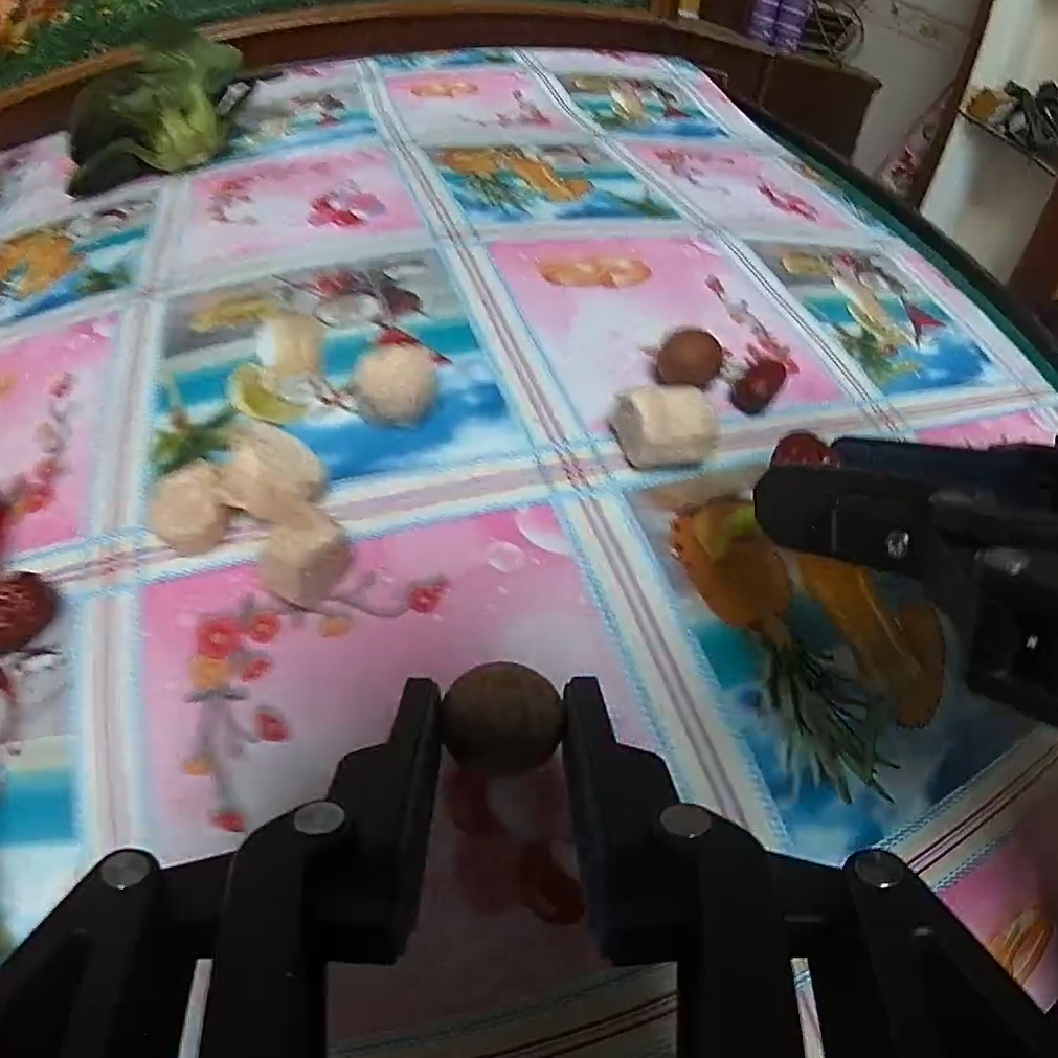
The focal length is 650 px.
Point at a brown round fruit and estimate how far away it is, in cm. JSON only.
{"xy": [500, 715], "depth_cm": 11.1}
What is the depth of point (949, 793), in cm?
13.6
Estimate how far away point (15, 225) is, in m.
0.30
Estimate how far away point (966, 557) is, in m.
0.08
